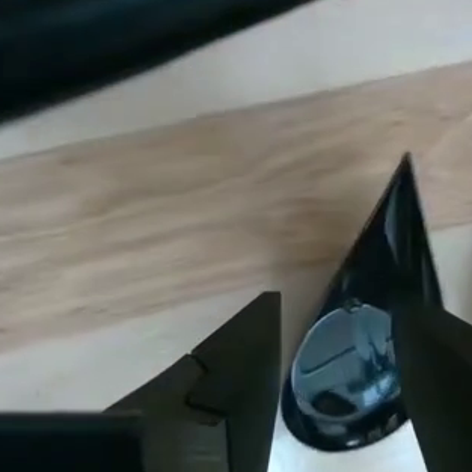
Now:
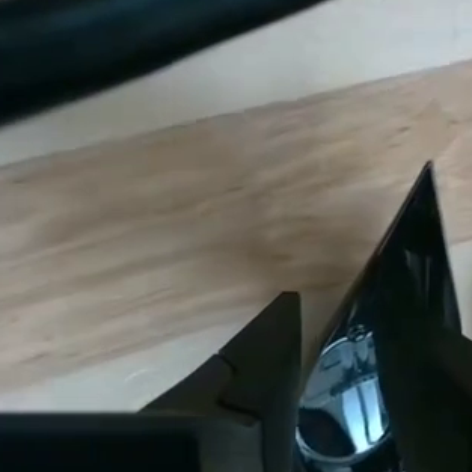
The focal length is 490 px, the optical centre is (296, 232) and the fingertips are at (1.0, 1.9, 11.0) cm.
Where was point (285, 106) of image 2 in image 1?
[293, 101]
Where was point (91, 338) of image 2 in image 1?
[123, 297]
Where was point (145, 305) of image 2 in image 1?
[169, 270]
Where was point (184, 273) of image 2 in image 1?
[203, 244]
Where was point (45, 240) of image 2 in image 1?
[87, 212]
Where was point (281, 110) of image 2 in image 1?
[289, 105]
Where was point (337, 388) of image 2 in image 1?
[332, 355]
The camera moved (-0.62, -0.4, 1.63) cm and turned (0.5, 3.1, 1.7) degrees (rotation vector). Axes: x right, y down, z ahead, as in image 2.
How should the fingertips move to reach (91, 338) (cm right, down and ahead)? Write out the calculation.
Match in image 1: (123, 297)
Lens distortion: small
Without the rotation = (123, 297) rotated by (-0.5, -3.1, -1.7) degrees = (94, 308)
Parallax in y = 308 - 338 = -30 px
Pixels from centre = 308 - 232 = 76 px
Depth = (focal length * move down - pixels from centre * move ahead) / parallax = (490 * (-0.4) - 76 * 1.63) / (-30) = (-196 - 123.88) / (-30) = -319.88 / (-30) = 10.7 cm
Right of the camera = (x - centre x) * depth / focal length = (91 - 296) * 10.7 / 490 = -4.5 cm
Down from the camera = (y - centre y) * depth / focal length = (338 - 232) * 10.7 / 490 = 2.3 cm
From the fingertips = (right, down, depth) - fingertips = (-4.5, 2.3, 10.7) - (1.0, 1.9, 11.0) = (-5.5, 0.4, -0.3) cm
Would closing now pinch that exact spot? no
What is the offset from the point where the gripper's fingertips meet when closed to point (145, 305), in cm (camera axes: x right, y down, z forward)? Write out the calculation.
Match in image 1: (169, 270)
Lens distortion: small
Without the rotation = (169, 270) rotated by (-0.5, -3.1, -1.7) degrees = (141, 279)
Parallax in y = 279 - 305 = -26 px
Pixels from centre = 279 - 232 = 47 px
Depth = (focal length * move down - pixels from centre * move ahead) / parallax = (490 * (-0.4) - 47 * 1.63) / (-26) = (-196 - 76.61) / (-26) = -272.61 / (-26) = 10.5 cm
Right of the camera = (x - centre x) * depth / focal length = (145 - 296) * 10.5 / 490 = -3.2 cm
Down from the camera = (y - centre y) * depth / focal length = (305 - 232) * 10.5 / 490 = 1.6 cm
From the fingertips = (right, down, depth) - fingertips = (-3.2, 1.6, 10.5) - (1.0, 1.9, 11.0) = (-4.2, -0.3, -0.5) cm
Would closing now pinch that exact spot? maybe
